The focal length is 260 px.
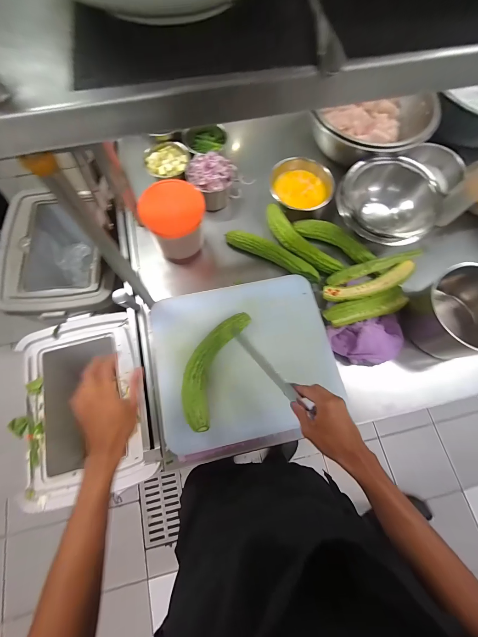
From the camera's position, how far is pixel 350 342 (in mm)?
603

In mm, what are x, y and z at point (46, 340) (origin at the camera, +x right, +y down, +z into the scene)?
(-578, 64, 777)

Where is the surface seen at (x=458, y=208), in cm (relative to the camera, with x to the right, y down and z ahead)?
(57.8, -29.1, 70.2)

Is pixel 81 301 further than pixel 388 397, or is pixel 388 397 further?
pixel 81 301

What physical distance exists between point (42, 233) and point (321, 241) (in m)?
1.025

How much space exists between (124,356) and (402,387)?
2.656 feet

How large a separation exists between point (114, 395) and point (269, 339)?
1.323 feet

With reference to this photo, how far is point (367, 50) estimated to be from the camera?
1.561 ft

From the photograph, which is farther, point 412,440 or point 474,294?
point 412,440

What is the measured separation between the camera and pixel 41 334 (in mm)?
798

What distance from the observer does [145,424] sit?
1.891 ft

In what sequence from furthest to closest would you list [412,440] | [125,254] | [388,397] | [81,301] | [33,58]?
[412,440], [81,301], [125,254], [388,397], [33,58]

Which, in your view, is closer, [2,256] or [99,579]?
[99,579]

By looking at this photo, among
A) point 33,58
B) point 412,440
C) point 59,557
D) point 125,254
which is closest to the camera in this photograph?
point 33,58

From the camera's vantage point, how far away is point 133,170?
0.768m

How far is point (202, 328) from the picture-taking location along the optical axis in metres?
0.696

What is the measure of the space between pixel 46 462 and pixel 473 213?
136.1 centimetres

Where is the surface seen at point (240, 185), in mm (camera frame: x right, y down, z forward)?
(3, -394, 768)

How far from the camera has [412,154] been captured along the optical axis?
0.774m

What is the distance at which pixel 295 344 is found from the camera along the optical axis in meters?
0.664

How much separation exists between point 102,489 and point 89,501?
0.018m

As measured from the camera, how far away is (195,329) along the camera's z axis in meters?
0.688

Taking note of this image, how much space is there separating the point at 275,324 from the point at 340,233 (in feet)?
0.958
